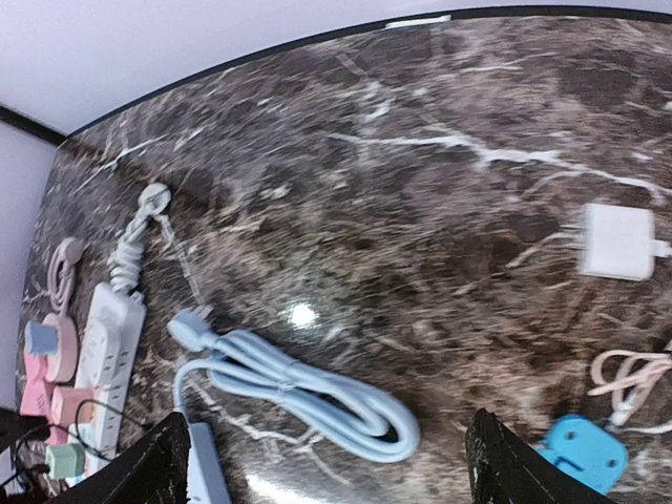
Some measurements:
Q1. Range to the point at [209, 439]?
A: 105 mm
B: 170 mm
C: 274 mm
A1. C

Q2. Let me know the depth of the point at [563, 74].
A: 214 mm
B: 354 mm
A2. A

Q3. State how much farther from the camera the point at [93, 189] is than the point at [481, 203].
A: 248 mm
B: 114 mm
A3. A

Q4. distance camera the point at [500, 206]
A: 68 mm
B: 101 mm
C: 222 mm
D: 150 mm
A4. C

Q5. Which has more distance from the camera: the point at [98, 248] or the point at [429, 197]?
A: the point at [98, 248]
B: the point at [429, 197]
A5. A

